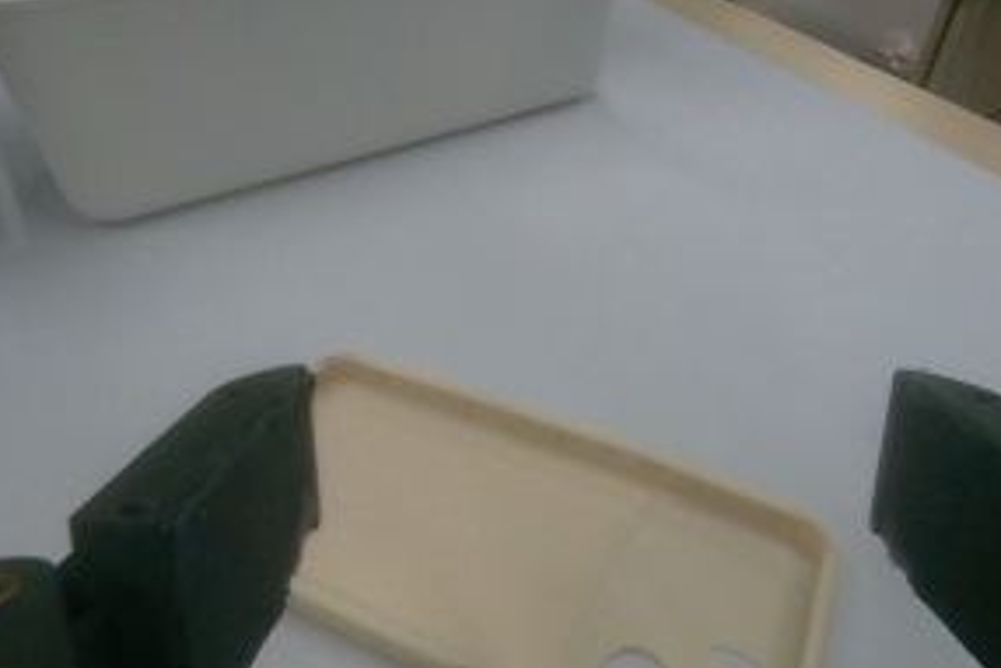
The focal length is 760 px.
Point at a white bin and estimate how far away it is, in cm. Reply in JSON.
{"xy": [215, 64], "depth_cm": 29.0}
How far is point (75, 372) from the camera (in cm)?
25.6
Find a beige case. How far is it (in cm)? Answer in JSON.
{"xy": [575, 578], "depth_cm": 20.7}
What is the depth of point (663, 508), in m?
0.223
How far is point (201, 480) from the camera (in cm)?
6.9
